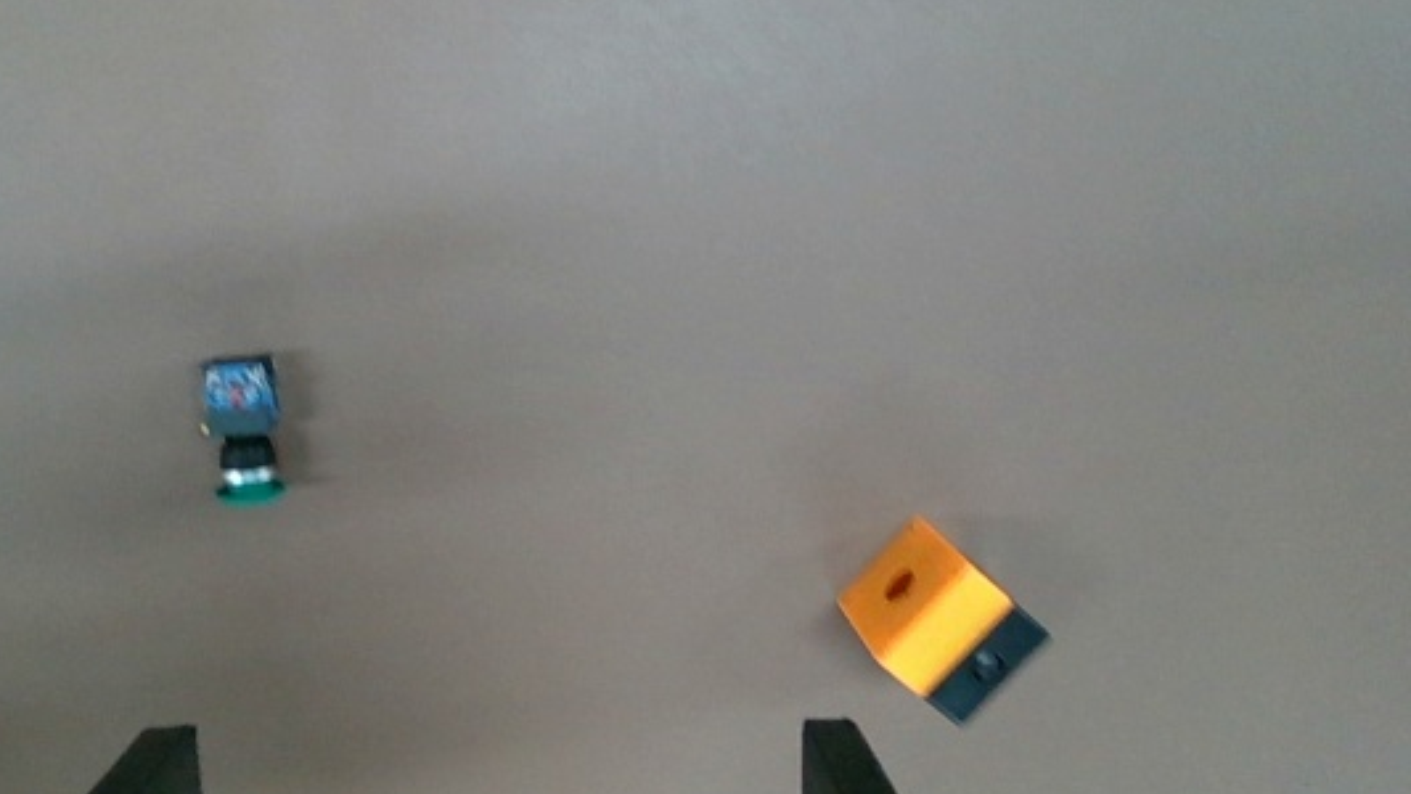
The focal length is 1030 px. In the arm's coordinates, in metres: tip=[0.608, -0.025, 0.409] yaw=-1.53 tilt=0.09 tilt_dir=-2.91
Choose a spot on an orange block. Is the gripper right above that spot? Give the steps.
Orange block: pixel (933, 615)
Spot straight below the gripper: (528, 321)
Gap right in the picture ≈ 0.208 m
Gap up in the picture ≈ -0.149 m
Picture right, in the arm's axes = (cos(yaw), sin(yaw)) = (cos(-1.53), sin(-1.53)) = (0.041, -0.999)
Picture up, in the arm's axes = (-sin(yaw), cos(yaw)) = (0.999, 0.041)
Move = gap right * picture right + gap up * picture up = 0.208 * (0.041, -0.999) + (-0.149) * (0.999, 0.041) = (-0.140, -0.214) m
New position = tip + move = (0.608, -0.025) + (-0.140, -0.214) = (0.468, -0.239) m
Length of the move = sqrt((-0.140)^2 + (-0.214)^2) = 0.256 m
Lined up (within 0.02 m)? 0.256 >= 0.02, so no
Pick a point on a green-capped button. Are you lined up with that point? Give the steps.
Green-capped button: pixel (244, 430)
Spot straight below the gripper: (528, 321)
Gap right in the picture ≈ -0.151 m
Gap up in the picture ≈ -0.050 m
Picture right, in the arm's axes = (cos(yaw), sin(yaw)) = (cos(-1.53), sin(-1.53)) = (0.041, -0.999)
Picture up, in the arm's axes = (-sin(yaw), cos(yaw)) = (0.999, 0.041)
Move = gap right * picture right + gap up * picture up = -0.151 * (0.041, -0.999) + (-0.050) * (0.999, 0.041) = (-0.056, 0.149) m
New position = tip + move = (0.608, -0.025) + (-0.056, 0.149) = (0.552, 0.124) m
Length of the move = sqrt((-0.056)^2 + 0.149^2) = 0.159 m
Lined up (within 0.02 m)? 0.159 >= 0.02, so no
